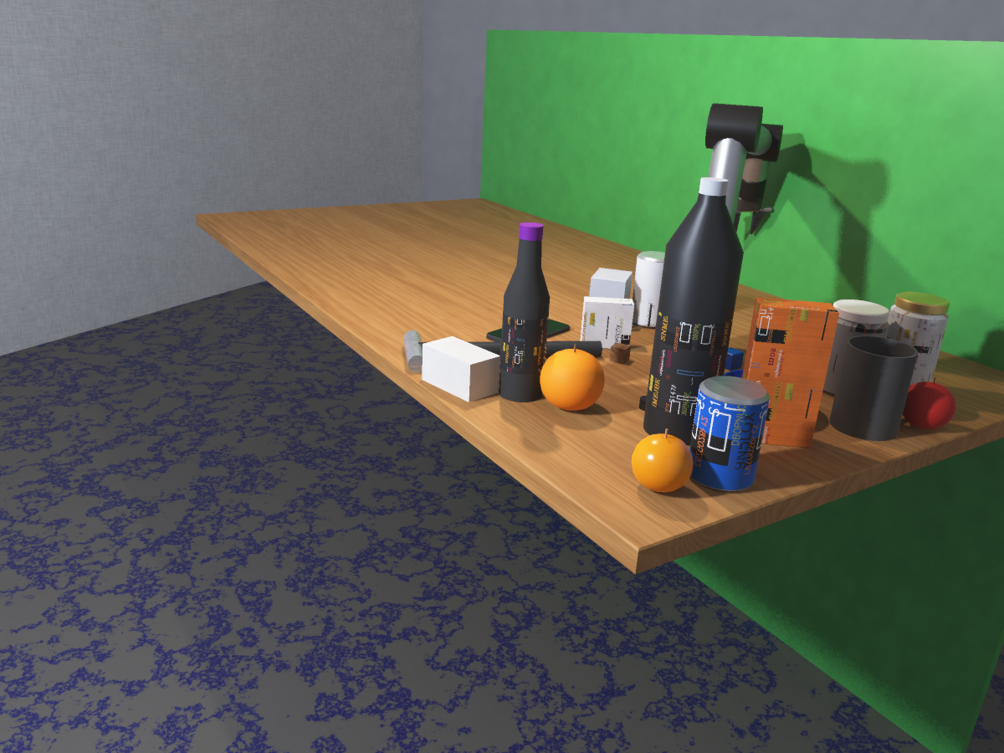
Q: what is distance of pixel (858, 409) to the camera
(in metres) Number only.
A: 1.03
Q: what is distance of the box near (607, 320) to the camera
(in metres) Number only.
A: 1.29
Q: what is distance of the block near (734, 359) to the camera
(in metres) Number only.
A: 1.23
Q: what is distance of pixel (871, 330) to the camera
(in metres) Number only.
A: 1.11
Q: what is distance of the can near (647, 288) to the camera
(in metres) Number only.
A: 1.38
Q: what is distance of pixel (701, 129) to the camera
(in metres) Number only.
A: 1.75
